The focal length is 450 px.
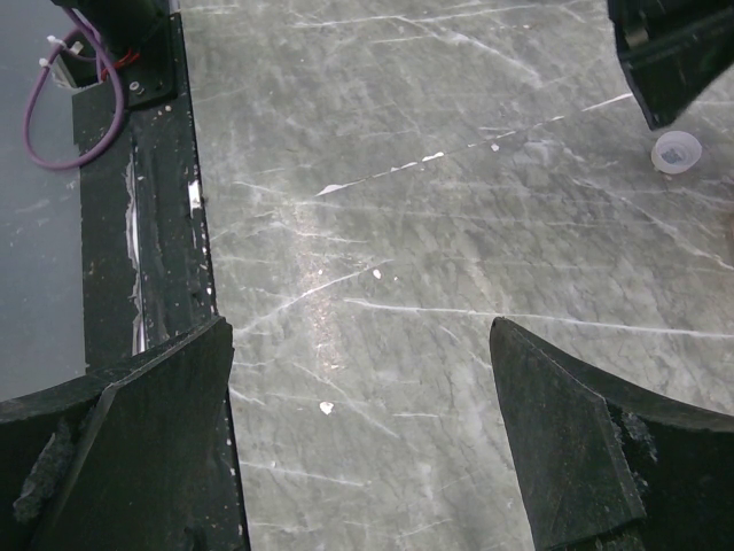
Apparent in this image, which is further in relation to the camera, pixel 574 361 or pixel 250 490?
pixel 250 490

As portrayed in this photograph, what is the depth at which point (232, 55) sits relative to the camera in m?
0.454

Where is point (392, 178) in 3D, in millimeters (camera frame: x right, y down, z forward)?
(14, -79, 376)

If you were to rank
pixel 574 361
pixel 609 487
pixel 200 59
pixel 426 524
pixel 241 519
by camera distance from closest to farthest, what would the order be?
pixel 609 487 → pixel 574 361 → pixel 426 524 → pixel 241 519 → pixel 200 59

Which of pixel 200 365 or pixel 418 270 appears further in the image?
pixel 418 270

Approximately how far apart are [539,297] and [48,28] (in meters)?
0.610

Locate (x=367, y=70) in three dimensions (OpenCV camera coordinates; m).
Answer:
(-0.007, -0.188, 0.417)

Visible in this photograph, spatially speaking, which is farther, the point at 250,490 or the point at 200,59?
the point at 200,59

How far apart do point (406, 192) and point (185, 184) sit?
0.672ft

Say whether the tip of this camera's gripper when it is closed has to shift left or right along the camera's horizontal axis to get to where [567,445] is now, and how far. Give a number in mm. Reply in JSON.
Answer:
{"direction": "right", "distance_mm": 42}

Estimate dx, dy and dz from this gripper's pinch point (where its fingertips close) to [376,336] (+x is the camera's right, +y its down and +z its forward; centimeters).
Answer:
(0.6, 2.9, 18.8)

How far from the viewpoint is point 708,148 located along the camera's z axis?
13.27 inches

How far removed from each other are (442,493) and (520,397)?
0.697ft

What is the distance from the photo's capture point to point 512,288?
0.330 m

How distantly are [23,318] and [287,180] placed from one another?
264mm

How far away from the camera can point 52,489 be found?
6.9cm

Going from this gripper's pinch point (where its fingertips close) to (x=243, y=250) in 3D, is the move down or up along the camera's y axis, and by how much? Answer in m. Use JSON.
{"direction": "up", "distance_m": 0.038}

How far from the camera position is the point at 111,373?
0.097 metres

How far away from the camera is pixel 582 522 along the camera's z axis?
81 millimetres

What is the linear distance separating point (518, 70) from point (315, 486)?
0.371 metres

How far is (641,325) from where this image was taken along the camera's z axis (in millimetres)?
307

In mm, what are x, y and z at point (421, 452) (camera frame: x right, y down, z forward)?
(31, 122, 306)

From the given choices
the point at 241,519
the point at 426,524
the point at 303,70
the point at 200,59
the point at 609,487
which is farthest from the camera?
the point at 200,59

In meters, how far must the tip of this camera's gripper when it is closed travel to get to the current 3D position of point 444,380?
0.187

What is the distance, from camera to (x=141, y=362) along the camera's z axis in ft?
0.341

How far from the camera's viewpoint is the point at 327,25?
1.455 feet
